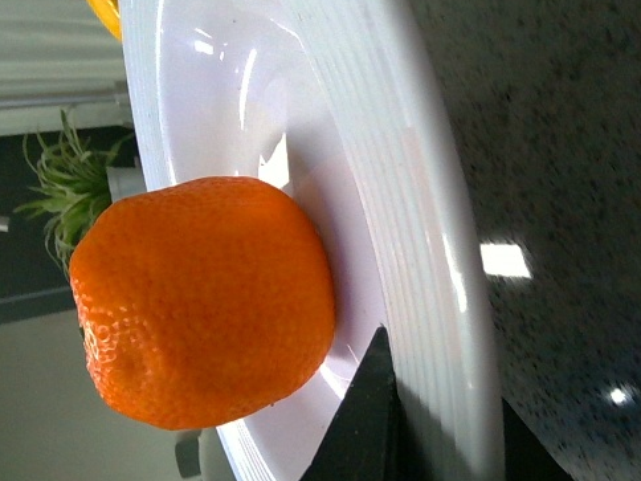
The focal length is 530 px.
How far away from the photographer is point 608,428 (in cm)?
15.6

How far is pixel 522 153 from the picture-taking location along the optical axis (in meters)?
0.170

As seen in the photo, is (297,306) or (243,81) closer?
(297,306)

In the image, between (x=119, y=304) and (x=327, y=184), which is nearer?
(x=119, y=304)

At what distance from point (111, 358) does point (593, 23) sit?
0.152m

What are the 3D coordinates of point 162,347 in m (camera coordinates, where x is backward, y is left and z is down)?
(-0.128, 0.037, 0.025)

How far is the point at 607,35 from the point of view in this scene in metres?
0.134

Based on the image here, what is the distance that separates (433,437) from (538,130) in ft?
0.397

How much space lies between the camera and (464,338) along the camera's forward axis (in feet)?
0.203

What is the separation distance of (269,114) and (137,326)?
7.9 cm

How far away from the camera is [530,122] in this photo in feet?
0.539

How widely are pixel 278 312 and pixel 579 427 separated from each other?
0.352 feet

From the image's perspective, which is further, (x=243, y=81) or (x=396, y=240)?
(x=243, y=81)

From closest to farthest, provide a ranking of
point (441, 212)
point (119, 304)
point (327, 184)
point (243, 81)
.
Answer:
point (441, 212) < point (119, 304) < point (327, 184) < point (243, 81)

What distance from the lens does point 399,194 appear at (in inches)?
2.63

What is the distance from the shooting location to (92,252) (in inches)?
5.33

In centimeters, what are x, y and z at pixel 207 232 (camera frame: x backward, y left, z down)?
(-14.0, 2.9, -0.2)

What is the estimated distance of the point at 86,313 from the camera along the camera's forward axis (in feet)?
0.433

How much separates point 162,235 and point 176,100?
0.081 m

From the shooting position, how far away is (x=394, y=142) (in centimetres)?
6.4

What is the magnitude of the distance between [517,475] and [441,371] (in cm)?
1.5

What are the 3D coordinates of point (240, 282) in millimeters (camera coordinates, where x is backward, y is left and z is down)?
(-137, 20, 11)

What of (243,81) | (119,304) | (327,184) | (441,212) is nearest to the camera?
(441,212)
